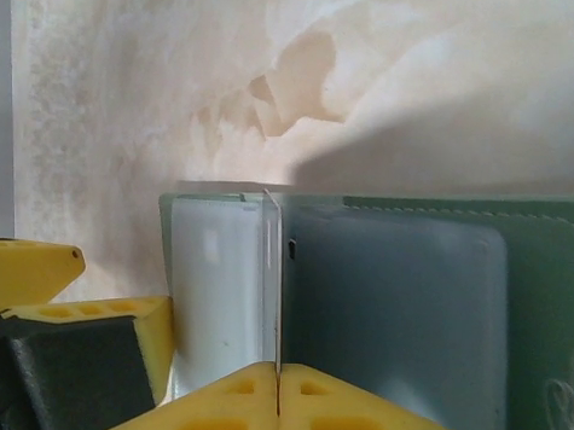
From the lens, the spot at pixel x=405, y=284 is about 0.10 meters away.
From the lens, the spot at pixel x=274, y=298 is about 0.13 meters away.
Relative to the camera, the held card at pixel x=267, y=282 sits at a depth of 0.14 meters.
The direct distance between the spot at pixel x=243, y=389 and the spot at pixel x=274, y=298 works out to 0.05 meters.
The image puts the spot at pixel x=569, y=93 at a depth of 0.08 meters.
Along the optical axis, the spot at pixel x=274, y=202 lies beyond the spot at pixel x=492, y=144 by 0.05 meters.
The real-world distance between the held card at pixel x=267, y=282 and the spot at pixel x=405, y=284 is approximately 0.05 meters.
